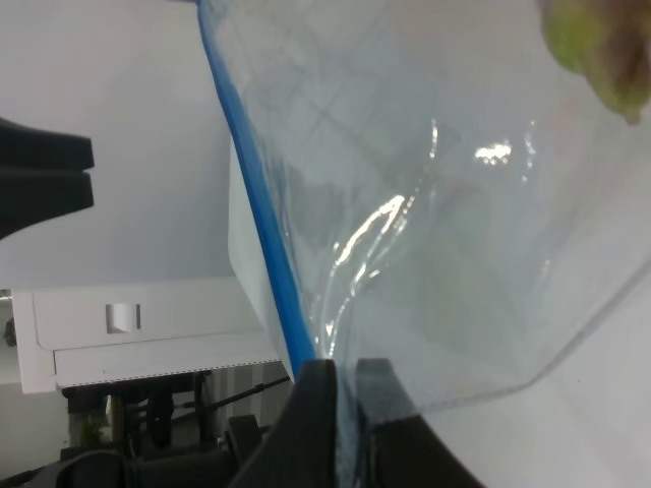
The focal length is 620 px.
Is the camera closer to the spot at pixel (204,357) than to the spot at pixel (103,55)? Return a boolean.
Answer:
false
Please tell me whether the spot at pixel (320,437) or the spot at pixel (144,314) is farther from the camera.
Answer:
The spot at pixel (144,314), it's more distant.
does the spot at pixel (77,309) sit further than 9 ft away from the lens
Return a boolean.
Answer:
false
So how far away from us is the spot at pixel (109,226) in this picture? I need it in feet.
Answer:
3.0 ft, roughly.
